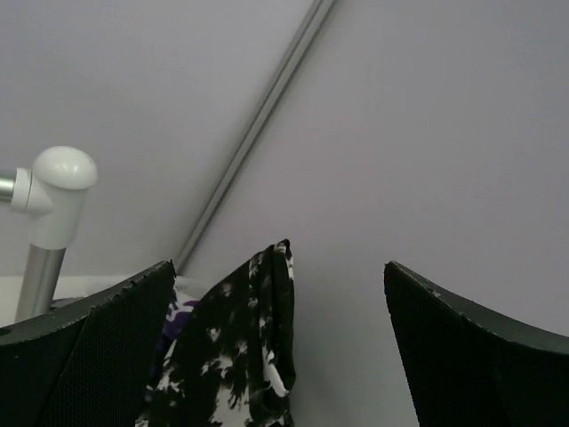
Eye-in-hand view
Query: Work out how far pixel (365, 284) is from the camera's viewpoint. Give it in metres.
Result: 0.504 metres
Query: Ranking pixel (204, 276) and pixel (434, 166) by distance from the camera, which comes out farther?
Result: pixel (204, 276)
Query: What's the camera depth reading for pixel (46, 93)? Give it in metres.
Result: 0.487 metres
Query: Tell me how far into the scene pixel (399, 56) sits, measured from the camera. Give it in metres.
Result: 0.505 metres
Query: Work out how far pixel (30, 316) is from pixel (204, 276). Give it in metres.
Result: 0.549 metres
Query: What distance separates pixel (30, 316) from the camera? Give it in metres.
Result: 0.249 metres
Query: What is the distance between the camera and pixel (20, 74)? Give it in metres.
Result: 0.458 metres
